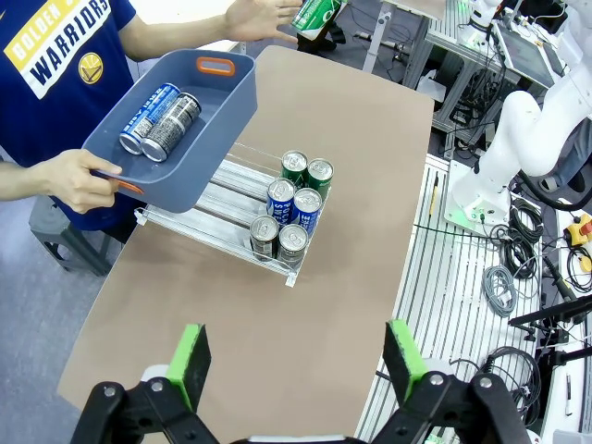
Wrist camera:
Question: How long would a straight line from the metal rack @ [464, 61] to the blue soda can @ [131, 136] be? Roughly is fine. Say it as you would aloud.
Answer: one hundred eighty centimetres

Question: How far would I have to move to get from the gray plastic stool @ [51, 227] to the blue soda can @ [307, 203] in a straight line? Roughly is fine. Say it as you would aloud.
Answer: one hundred nineteen centimetres

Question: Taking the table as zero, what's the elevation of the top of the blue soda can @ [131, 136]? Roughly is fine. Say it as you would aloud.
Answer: twenty-eight centimetres

